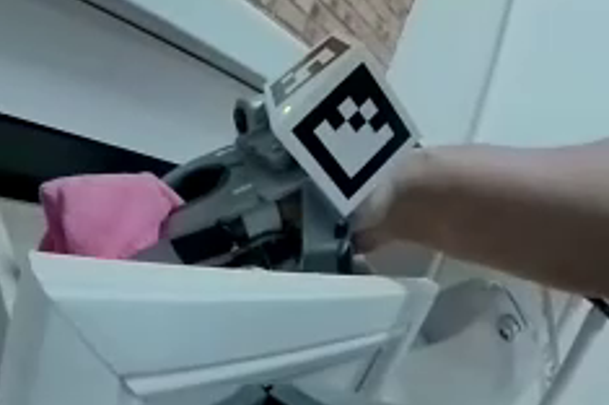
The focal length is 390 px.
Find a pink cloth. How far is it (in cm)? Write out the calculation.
Position in the image: (112, 216)
Endpoints: (47, 216), (167, 216)
Span in the image = 167 - 47 = 120 px
True span ≈ 6.2 cm
Depth = focal length × true span / span in the image = 390 × 6.2 / 120 = 20.1 cm
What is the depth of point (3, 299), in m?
0.174
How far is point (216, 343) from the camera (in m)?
0.128
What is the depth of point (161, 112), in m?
0.317
